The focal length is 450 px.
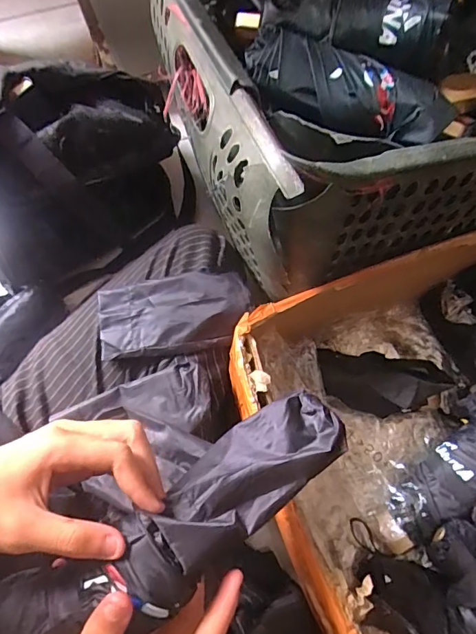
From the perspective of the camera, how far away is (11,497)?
10.02 inches

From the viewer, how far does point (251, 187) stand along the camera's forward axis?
1.124 ft

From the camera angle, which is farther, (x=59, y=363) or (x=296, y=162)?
(x=59, y=363)

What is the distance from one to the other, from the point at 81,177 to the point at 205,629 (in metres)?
0.434

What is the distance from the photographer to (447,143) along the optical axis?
32.2cm

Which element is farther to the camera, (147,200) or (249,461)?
(147,200)

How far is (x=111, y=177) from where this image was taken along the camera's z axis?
0.500 m

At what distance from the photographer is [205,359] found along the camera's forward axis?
46.8 cm

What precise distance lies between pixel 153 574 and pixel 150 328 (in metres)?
0.252

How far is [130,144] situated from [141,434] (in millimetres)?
340

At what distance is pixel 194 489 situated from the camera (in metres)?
0.294

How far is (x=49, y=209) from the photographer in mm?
515

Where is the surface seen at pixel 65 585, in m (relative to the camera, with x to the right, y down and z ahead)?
(-0.104, 0.161, 0.271)

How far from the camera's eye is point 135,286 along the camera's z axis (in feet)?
1.574

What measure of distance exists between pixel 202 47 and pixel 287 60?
70 millimetres

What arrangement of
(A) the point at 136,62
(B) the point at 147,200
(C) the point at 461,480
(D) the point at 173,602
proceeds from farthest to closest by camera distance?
(A) the point at 136,62
(B) the point at 147,200
(C) the point at 461,480
(D) the point at 173,602

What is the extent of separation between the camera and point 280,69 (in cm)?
33.3

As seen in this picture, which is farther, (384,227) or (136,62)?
(136,62)

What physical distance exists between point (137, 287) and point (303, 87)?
0.831 feet

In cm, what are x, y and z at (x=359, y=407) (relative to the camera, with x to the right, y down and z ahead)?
(14.3, 10.6, 53.1)

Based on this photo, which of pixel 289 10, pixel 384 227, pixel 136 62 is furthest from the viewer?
pixel 136 62

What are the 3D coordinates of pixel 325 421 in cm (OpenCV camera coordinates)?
(6.7, 8.0, 34.5)

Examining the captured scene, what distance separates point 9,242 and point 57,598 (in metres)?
0.415
